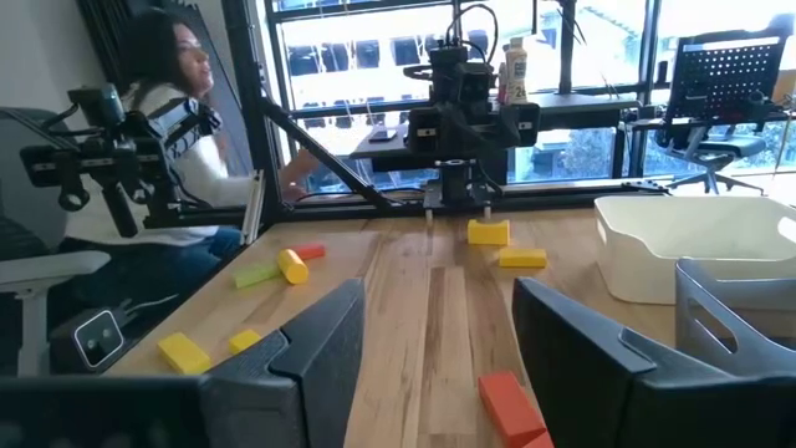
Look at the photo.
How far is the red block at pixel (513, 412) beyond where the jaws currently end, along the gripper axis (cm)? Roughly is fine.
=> 13
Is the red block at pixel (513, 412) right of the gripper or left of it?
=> right
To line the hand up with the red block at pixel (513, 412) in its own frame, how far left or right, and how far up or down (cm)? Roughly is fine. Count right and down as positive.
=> (7, 17)
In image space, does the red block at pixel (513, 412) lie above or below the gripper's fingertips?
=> below
